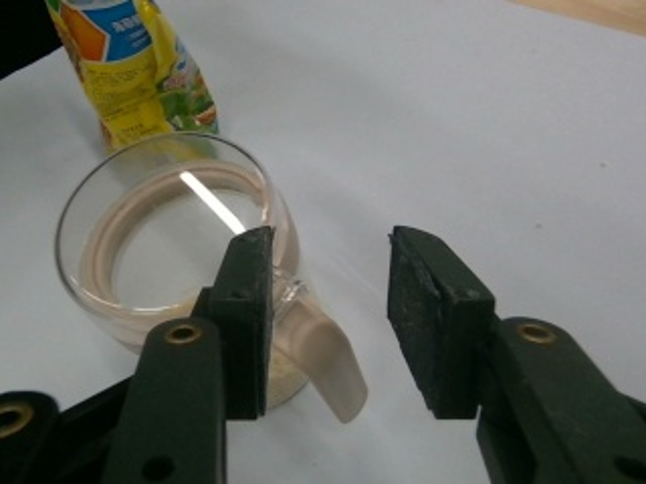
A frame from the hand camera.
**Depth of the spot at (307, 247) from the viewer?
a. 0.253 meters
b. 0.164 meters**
a.

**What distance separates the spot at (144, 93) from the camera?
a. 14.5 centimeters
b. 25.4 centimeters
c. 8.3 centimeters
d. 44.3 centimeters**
b.

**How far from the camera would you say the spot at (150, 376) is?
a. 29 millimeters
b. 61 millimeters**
b.

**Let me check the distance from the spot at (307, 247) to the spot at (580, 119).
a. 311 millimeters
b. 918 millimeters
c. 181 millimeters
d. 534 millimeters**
c.

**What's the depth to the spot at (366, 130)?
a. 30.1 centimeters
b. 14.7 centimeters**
a.

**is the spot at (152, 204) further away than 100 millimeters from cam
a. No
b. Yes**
b.

